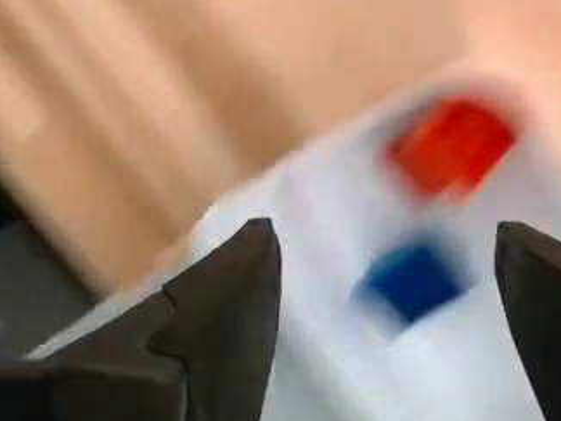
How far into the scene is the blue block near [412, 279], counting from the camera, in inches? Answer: 10.7
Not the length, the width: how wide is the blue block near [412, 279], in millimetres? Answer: 36
